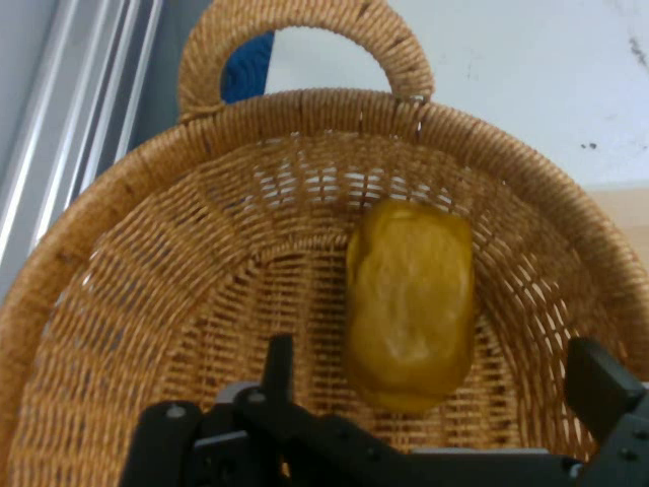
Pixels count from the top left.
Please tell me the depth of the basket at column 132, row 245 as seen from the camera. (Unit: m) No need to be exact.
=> 0.29 m
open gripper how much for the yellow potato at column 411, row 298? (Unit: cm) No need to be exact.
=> 5 cm
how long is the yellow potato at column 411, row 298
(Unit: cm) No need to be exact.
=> 9 cm
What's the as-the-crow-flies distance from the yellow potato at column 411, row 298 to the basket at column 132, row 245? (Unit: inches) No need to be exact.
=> 5 in
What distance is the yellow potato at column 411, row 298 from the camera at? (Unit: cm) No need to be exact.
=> 25 cm
